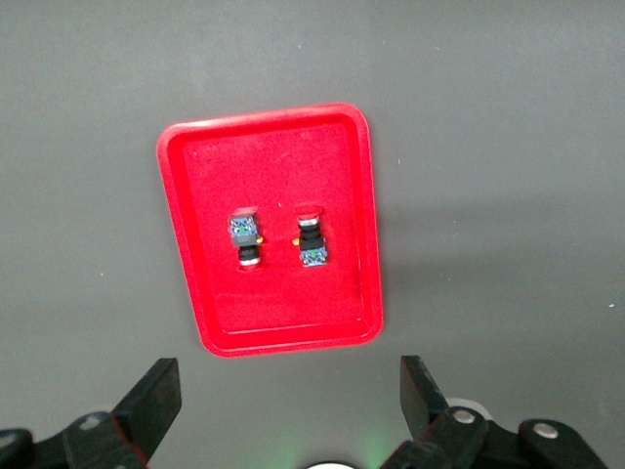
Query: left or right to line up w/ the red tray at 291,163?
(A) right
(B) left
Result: (B) left
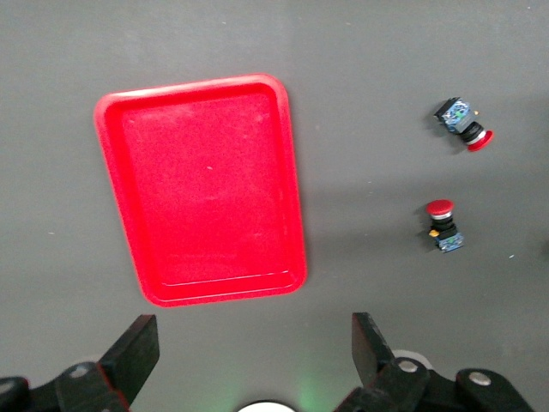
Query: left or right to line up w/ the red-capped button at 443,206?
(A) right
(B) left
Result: (A) right
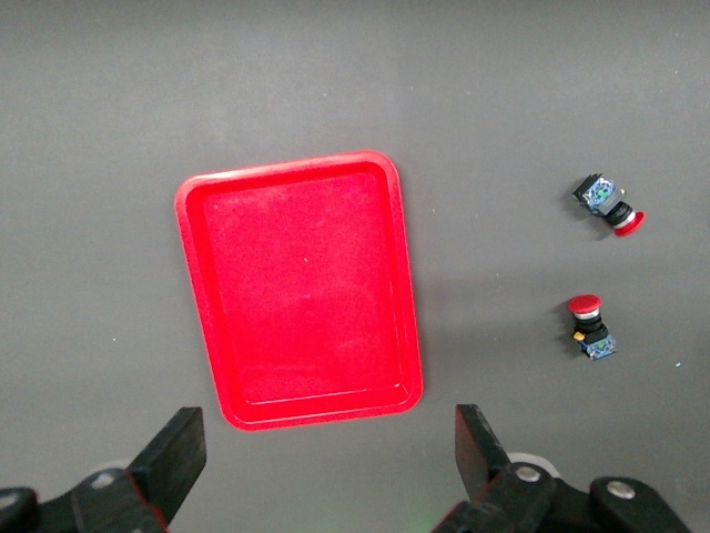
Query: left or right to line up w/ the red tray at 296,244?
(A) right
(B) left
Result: (B) left
